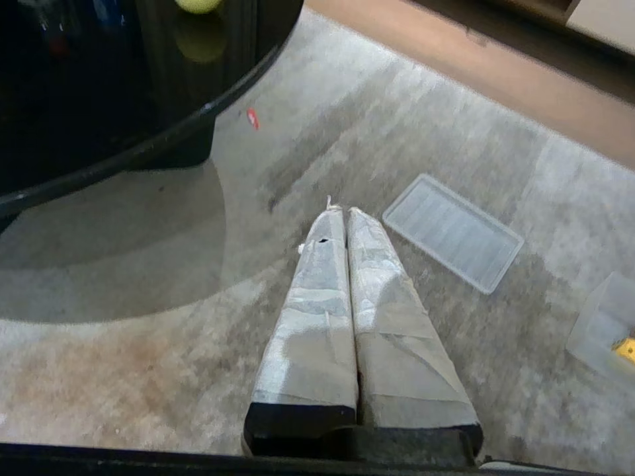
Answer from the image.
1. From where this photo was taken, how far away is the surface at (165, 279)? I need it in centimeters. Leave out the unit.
76.3
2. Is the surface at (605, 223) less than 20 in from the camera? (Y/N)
N
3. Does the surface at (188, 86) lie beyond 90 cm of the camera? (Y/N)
N
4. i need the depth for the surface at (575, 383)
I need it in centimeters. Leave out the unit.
77.4
